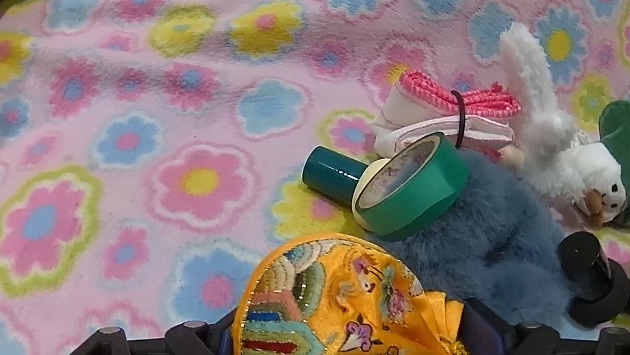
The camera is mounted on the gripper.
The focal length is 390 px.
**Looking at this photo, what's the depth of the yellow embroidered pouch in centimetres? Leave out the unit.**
11.4

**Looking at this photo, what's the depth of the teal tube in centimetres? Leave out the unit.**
20.0

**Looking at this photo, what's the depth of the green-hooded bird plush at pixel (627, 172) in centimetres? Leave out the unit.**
20.9

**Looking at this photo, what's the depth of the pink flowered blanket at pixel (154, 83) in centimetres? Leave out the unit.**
22.8

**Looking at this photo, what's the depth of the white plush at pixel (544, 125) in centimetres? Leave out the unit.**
19.6

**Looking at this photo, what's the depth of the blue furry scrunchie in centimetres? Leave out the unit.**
15.4

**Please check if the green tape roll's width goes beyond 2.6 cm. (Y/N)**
Y

